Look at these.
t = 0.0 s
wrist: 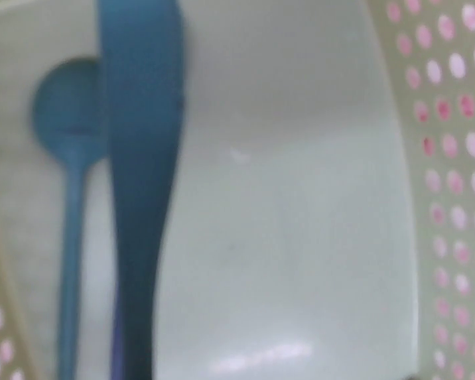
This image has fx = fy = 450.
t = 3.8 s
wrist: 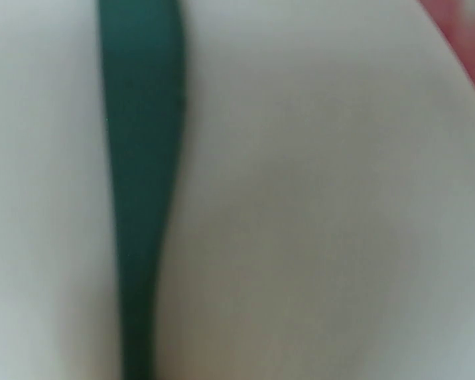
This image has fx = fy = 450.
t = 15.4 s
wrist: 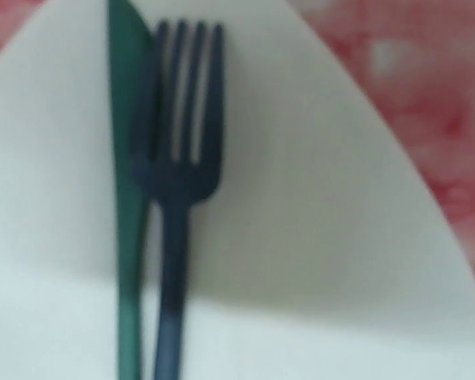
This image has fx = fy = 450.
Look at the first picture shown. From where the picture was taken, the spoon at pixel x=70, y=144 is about 6.2 inches away.
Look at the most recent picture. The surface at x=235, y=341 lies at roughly 5.0 inches from the camera.
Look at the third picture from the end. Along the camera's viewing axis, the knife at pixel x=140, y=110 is 2.8 inches out.
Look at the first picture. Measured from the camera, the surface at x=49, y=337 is 6.9 inches away.
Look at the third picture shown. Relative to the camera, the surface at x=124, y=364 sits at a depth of 5.1 inches.
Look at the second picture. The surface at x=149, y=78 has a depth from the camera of 2.8 inches.
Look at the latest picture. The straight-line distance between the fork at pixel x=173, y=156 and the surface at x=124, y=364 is 2.8 inches.
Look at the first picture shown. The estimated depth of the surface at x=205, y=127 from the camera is 7.2 inches.
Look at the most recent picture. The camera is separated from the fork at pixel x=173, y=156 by 4.1 inches.
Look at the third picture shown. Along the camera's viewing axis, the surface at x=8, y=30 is 4.4 inches out.
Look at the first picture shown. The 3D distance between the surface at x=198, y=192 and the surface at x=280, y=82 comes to 2.3 inches.
